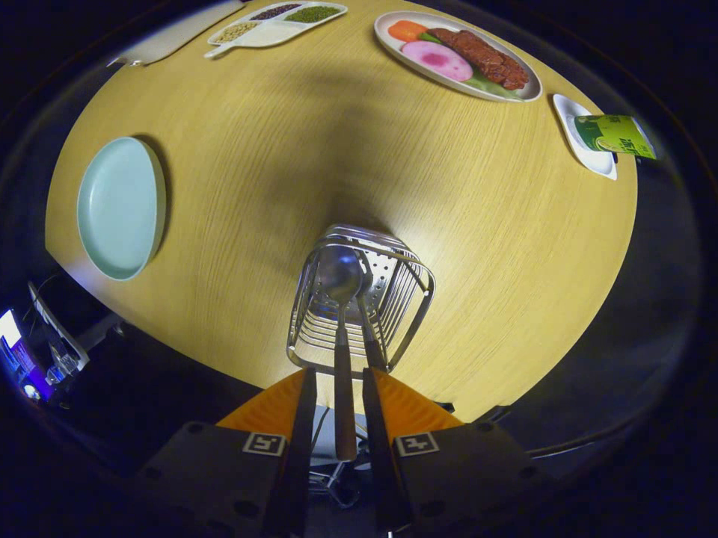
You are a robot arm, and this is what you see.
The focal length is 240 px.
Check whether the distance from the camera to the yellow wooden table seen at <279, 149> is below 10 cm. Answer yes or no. no
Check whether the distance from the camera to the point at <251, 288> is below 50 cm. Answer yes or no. yes
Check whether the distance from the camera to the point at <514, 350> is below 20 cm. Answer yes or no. no
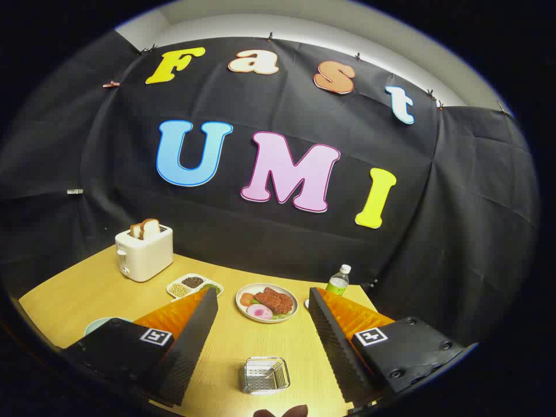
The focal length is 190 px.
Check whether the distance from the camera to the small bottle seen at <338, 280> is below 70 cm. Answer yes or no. yes
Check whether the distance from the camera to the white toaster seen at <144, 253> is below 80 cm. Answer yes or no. yes
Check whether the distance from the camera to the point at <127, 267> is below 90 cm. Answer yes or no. yes
